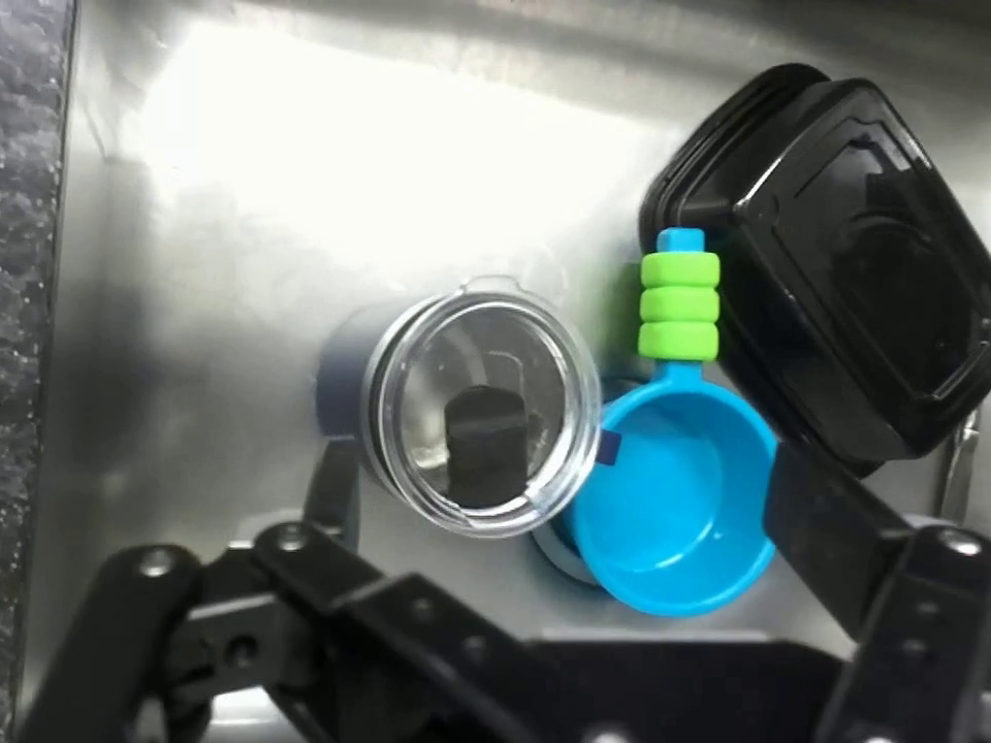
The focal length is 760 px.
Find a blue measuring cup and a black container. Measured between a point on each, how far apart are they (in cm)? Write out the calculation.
Blue measuring cup: pixel (676, 495), depth ≈ 40.6 cm
Black container: pixel (863, 279), depth ≈ 37.6 cm
Difference across the image ≈ 14.0 cm
Depth difference = 40.6 - 37.6 = 3.0 cm
Distance = sqrt(difference across the image^2 + depth difference^2) = sqrt(14.0^2 + 3.0^2) = 14.3 cm
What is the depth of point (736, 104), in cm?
39.9
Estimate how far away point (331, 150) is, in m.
0.345
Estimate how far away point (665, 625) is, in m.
0.412
